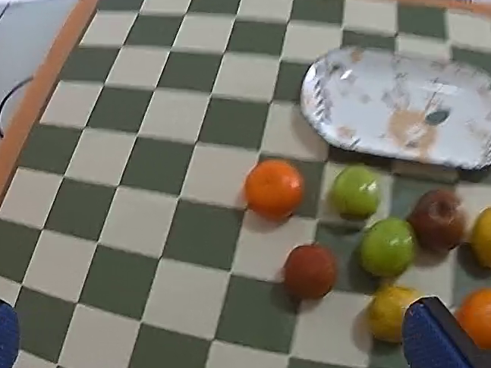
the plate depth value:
22 inches
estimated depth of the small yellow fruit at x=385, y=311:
16 inches
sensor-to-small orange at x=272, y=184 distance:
19 inches
